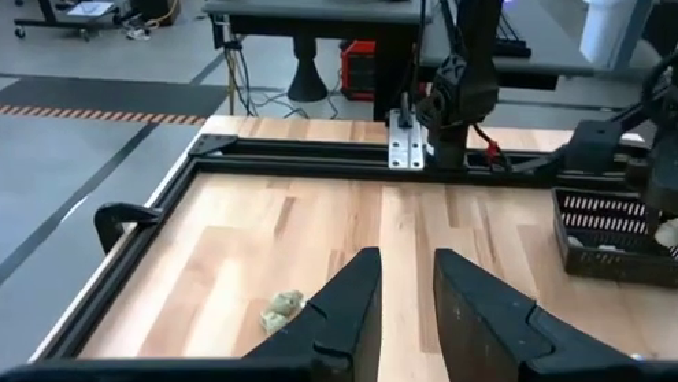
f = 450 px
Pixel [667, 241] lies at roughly 396 millimetres from the camera.
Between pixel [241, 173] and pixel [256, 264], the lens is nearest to pixel [256, 264].
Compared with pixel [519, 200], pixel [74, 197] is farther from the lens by 1440 millimetres.
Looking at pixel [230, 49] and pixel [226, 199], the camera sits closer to pixel [226, 199].
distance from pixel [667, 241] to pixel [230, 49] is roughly 915 millimetres
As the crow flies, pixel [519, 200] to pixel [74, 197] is 2020 millimetres.
